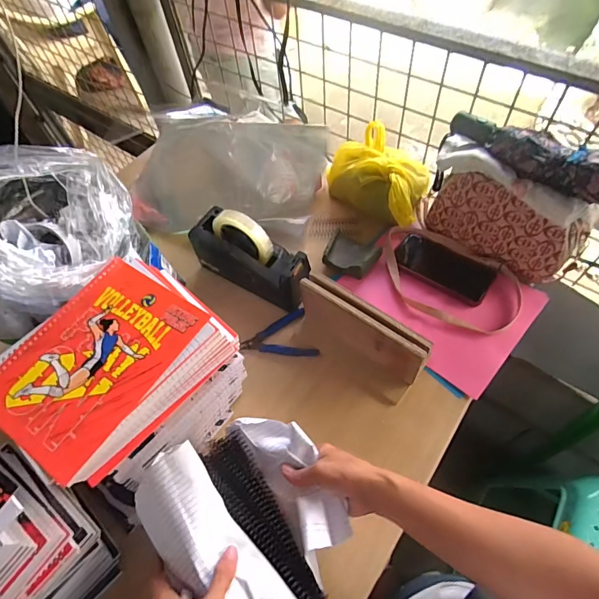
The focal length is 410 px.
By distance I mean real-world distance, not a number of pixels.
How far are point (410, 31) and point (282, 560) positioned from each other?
2.312 feet

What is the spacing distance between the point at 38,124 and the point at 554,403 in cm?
223.8

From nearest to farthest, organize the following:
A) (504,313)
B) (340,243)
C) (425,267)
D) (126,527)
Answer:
(126,527), (504,313), (340,243), (425,267)

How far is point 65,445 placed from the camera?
36.5cm

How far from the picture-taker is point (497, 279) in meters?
0.67

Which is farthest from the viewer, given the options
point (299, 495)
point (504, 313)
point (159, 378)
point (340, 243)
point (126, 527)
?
point (340, 243)

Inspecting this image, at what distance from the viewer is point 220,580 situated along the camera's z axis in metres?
0.39

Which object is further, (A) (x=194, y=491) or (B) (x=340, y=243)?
(B) (x=340, y=243)

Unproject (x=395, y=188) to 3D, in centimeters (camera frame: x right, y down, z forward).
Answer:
(16.2, -18.8, 69.0)

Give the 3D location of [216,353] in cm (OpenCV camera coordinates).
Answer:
(-8.9, 5.7, 43.5)

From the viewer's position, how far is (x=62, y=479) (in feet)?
1.16

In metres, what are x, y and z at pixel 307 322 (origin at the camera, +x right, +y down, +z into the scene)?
(0.014, 0.037, 0.659)

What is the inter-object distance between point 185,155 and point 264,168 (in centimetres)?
18.7

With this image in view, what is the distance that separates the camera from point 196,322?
16.54 inches

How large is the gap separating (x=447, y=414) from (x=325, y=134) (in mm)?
602

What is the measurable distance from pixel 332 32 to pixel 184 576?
0.81 metres

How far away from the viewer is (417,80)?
657 millimetres

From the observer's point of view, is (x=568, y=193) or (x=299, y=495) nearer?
(x=299, y=495)

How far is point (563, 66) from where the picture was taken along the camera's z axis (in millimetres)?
504

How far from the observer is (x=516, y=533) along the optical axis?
35.3 centimetres

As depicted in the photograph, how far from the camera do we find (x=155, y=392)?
1.302ft

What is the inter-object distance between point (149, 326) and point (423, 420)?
396 mm
